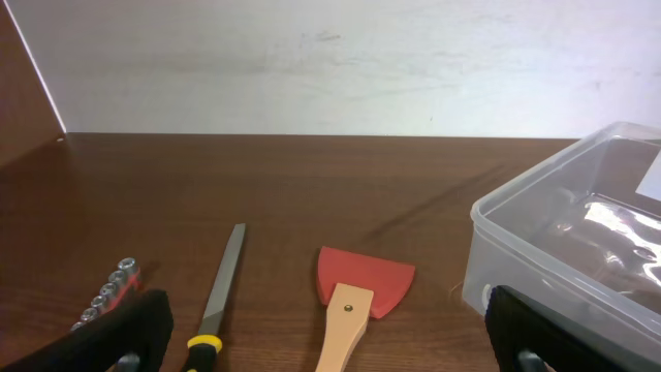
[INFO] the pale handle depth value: 27.6 centimetres
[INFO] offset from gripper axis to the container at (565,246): right 25.6 centimetres / down 14.7 centimetres
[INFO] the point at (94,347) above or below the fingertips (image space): below
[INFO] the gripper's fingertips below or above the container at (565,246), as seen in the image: below
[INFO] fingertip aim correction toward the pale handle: right 1.4 centimetres / down 14.3 centimetres
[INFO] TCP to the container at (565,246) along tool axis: 22.8 centimetres
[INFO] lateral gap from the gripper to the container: right 25.6 centimetres
